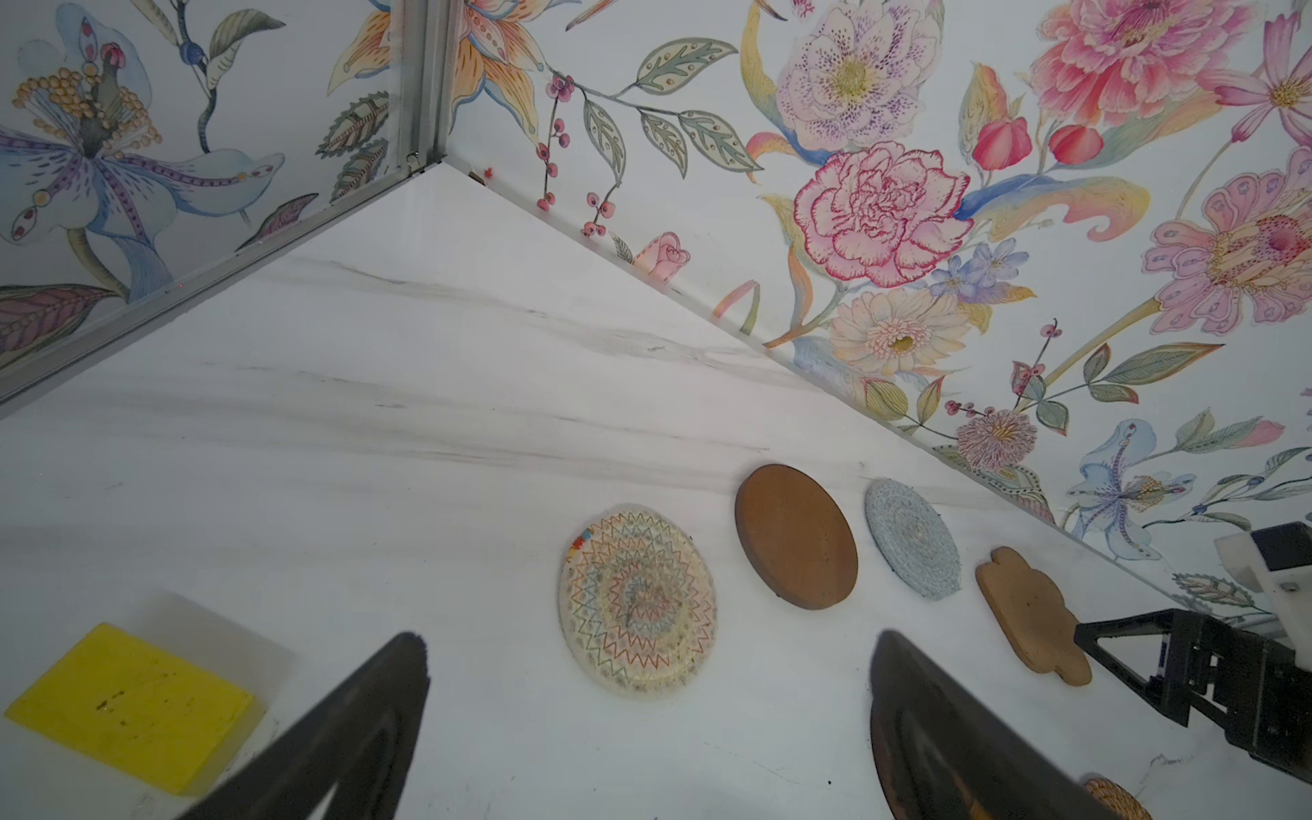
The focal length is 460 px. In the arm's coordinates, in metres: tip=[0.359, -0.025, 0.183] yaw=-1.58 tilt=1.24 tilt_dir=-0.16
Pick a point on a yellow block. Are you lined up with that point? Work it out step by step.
Yellow block: at (125, 704)
Where the gripper would land, going straight down: (495, 762)
Error right in the image ≈ -0.132 m
Error up in the image ≈ 0.006 m
Image right, in the arm's axes = (cos(yaw), sin(yaw)) = (cos(-1.58), sin(-1.58)) = (-0.009, -1.000)
Image up, in the arm's axes = (-sin(yaw), cos(yaw)) = (1.000, -0.009)
Move = error right × image right + error up × image up = -0.132 × (-0.009, -1.000) + 0.006 × (1.000, -0.009) = (0.007, 0.132) m
Goal = tip + move = (0.359, -0.025) + (0.007, 0.132) = (0.366, 0.107) m
Length of the move = √(0.007² + 0.132²) = 0.132 m
Lined up (within 0.02 m)? 0.132 ≥ 0.02, so no
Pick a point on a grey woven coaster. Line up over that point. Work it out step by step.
Grey woven coaster: at (913, 539)
Where the gripper would land, going straight down: (495, 762)
Error right in the image ≈ 0.334 m
Error up in the image ≈ 0.167 m
Image right, in the arm's axes = (cos(yaw), sin(yaw)) = (cos(-1.58), sin(-1.58)) = (-0.009, -1.000)
Image up, in the arm's axes = (-sin(yaw), cos(yaw)) = (1.000, -0.009)
Move = error right × image right + error up × image up = 0.334 × (-0.009, -1.000) + 0.167 × (1.000, -0.009) = (0.164, -0.336) m
Goal = tip + move = (0.359, -0.025) + (0.164, -0.336) = (0.523, -0.361) m
Length of the move = √(0.164² + (-0.336)²) = 0.374 m
Lined up before moving (within 0.02 m)? 0.374 ≥ 0.02, so no
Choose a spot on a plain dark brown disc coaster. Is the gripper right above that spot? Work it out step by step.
Plain dark brown disc coaster: at (795, 534)
Where the gripper would land, going straight down: (495, 762)
Error right in the image ≈ 0.194 m
Error up in the image ≈ 0.141 m
Image right, in the arm's axes = (cos(yaw), sin(yaw)) = (cos(-1.58), sin(-1.58)) = (-0.009, -1.000)
Image up, in the arm's axes = (-sin(yaw), cos(yaw)) = (1.000, -0.009)
Move = error right × image right + error up × image up = 0.194 × (-0.009, -1.000) + 0.141 × (1.000, -0.009) = (0.139, -0.195) m
Goal = tip + move = (0.359, -0.025) + (0.139, -0.195) = (0.498, -0.220) m
Length of the move = √(0.139² + (-0.195)²) = 0.239 m
Lined up (within 0.02 m)? 0.239 ≥ 0.02, so no
